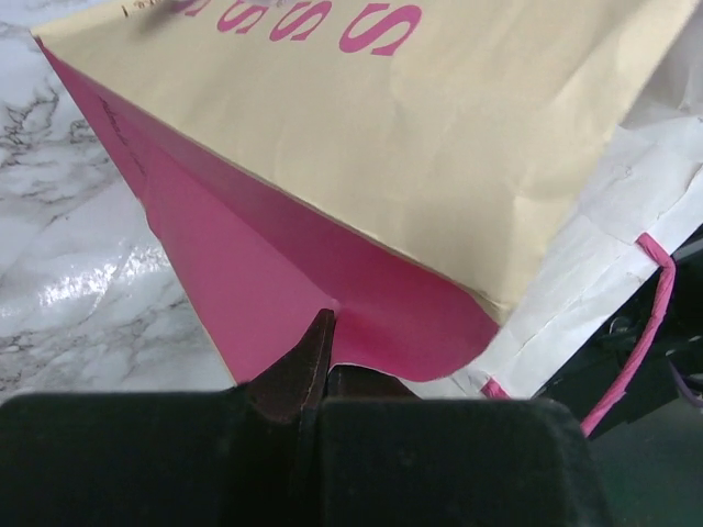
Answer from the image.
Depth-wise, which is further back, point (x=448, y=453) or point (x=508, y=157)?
point (x=508, y=157)
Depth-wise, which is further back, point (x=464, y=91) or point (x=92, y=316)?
point (x=92, y=316)
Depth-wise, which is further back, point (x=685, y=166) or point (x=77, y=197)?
point (x=77, y=197)
